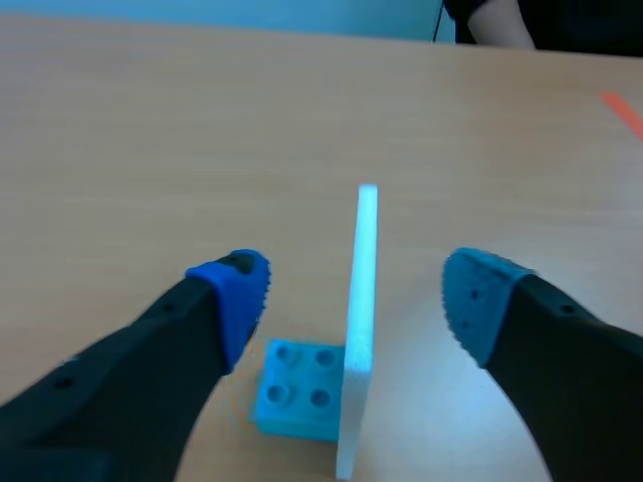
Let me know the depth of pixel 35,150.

275 mm

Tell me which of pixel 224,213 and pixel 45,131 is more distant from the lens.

pixel 45,131

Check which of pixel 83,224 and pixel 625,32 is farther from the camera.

pixel 625,32

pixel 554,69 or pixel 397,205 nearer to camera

pixel 397,205

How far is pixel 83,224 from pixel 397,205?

192 mm

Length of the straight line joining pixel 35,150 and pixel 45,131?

25 mm

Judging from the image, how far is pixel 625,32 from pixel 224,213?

733 mm

